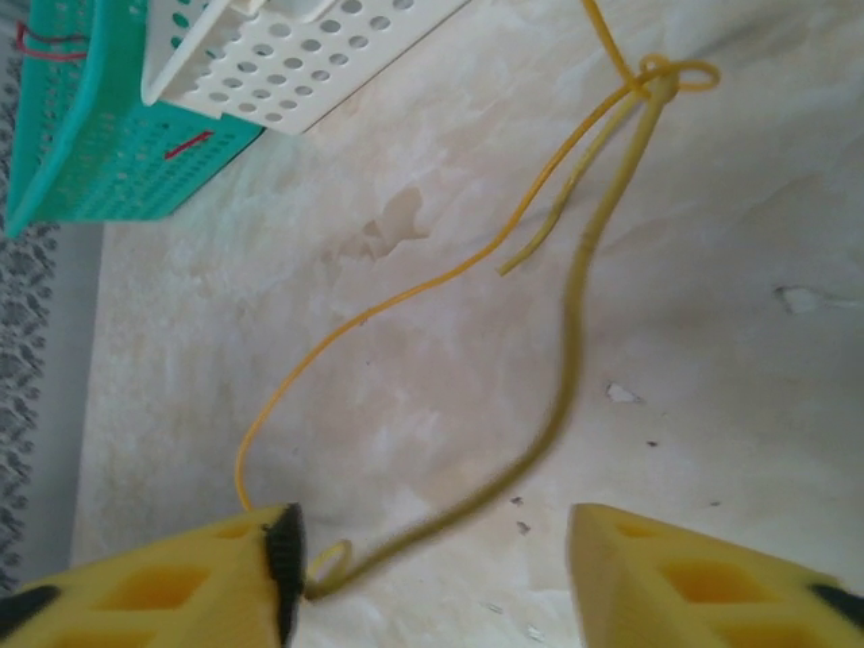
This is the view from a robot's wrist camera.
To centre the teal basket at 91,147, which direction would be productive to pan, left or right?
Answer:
left
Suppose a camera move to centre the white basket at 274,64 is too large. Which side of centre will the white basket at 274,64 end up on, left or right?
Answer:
right
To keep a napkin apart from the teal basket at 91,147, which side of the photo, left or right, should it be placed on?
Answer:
right
